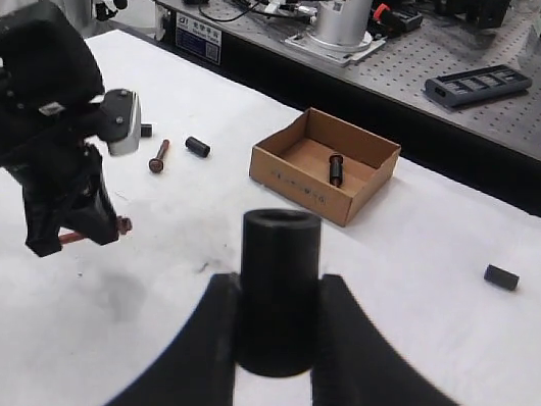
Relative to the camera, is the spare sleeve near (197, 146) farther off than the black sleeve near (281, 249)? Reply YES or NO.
YES
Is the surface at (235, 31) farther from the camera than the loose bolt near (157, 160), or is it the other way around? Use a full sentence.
In this photo, of the surface at (235, 31) and the loose bolt near (157, 160), the more distant one is the surface at (235, 31).
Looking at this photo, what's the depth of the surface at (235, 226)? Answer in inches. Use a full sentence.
The distance from the camera to the surface at (235, 226) is 23.6 inches.
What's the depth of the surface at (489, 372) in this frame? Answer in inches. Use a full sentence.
From the look of it, the surface at (489, 372) is 19.2 inches from the camera.
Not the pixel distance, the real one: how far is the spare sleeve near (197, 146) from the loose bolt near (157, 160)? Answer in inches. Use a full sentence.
As the crow flies, the spare sleeve near (197, 146) to the loose bolt near (157, 160) is 2.5 inches.
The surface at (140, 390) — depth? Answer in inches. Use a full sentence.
The surface at (140, 390) has a depth from the camera of 2.9 inches.
